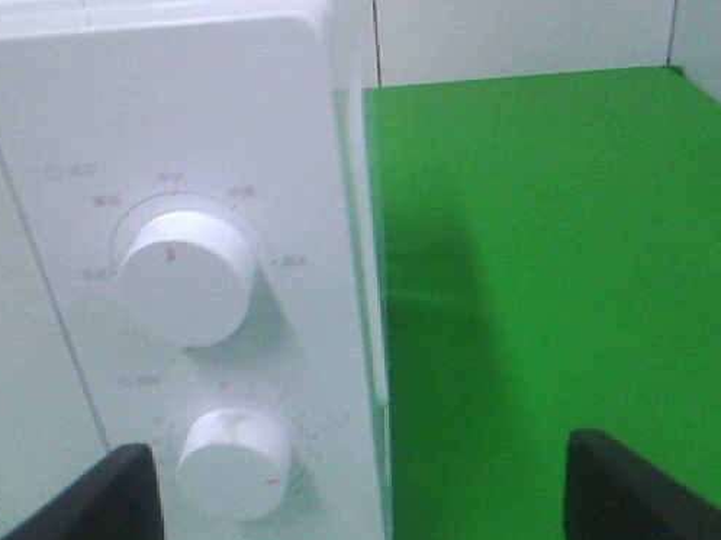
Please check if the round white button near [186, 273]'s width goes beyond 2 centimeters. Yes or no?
Yes.
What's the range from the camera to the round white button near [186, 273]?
19.6 centimeters.
